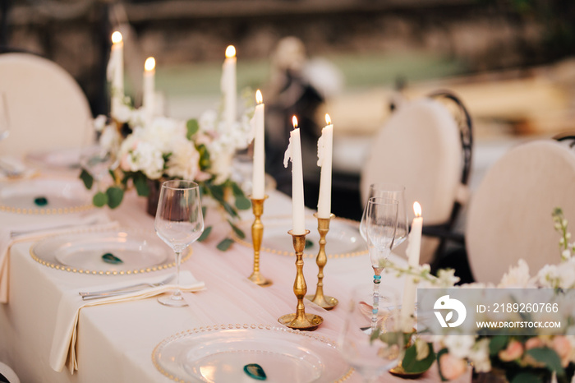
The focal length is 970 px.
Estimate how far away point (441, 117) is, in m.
2.698
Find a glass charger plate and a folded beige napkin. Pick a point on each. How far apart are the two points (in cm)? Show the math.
Glass charger plate: at (103, 244), depth ~ 212.3 cm
Folded beige napkin: at (76, 303), depth ~ 179.8 cm
Gap across the image ~ 9.3 cm
Depth gap = 212.3 - 179.8 = 32.5 cm
Distance = sqrt(gap across the image**2 + depth gap**2) = sqrt(9.3**2 + 32.5**2) = 33.8 cm
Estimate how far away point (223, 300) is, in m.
1.852
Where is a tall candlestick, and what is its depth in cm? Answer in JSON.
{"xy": [412, 263], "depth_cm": 147.8}
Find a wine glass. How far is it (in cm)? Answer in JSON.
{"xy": [380, 238], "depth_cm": 172.8}
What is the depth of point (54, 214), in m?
2.348
